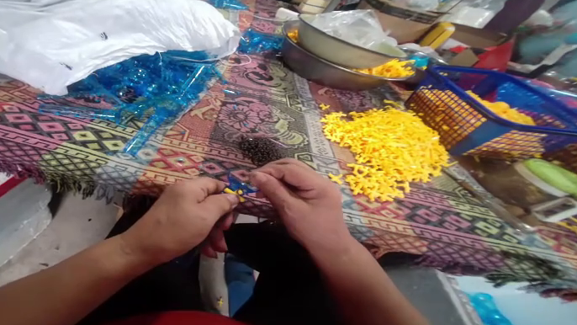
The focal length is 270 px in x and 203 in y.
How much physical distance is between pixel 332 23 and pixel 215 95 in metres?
0.335

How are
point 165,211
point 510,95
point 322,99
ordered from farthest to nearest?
point 510,95 > point 322,99 > point 165,211

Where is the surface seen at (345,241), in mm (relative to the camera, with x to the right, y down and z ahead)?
(43, 88, 284)

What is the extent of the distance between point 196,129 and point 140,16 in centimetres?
26.0

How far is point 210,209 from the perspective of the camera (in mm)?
238

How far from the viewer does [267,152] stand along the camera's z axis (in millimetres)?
422

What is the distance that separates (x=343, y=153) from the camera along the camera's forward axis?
1.727ft

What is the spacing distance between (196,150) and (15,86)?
0.309 meters

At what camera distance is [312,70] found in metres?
0.659

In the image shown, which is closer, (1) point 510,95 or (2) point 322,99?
(2) point 322,99

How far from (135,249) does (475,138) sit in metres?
0.649

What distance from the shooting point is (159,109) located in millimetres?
366

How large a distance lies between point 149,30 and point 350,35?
17.62 inches

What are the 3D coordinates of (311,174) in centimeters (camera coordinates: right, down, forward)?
(1.8, 1.3, 28.4)

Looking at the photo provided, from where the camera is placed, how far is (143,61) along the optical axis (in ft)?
1.325

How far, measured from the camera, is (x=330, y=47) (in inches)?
22.16

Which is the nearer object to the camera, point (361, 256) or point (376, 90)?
point (361, 256)

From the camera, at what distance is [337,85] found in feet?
2.281

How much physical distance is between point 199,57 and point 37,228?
78.7 centimetres

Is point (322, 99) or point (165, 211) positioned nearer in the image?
point (165, 211)

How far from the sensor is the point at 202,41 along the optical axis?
42.7 cm

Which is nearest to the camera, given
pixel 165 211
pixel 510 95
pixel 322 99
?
pixel 165 211

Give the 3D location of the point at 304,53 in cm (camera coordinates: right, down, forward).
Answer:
(4.0, -33.5, 62.2)
